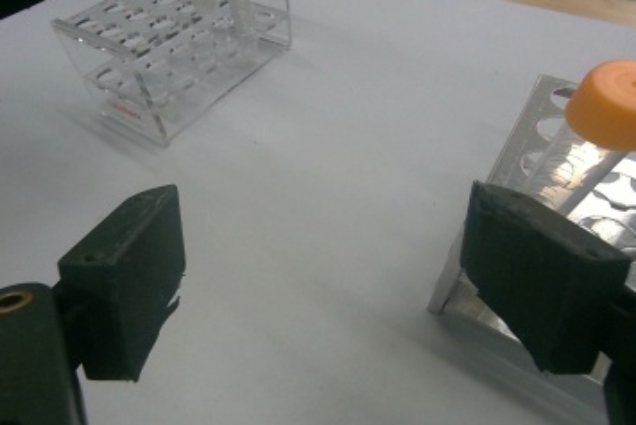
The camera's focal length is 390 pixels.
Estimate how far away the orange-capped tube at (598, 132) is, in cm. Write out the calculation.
Physical size ≈ 1.8 cm
Endpoints: (568, 102), (622, 156)
Size in the image = sqrt((622 - 568)^2 + (156 - 102)^2) = 76 px
Depth = focal length * physical size / size in the image = 390 * 1.8 / 76 = 9.2 cm
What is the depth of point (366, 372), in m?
0.18
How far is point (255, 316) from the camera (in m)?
0.20
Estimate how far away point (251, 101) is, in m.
0.30
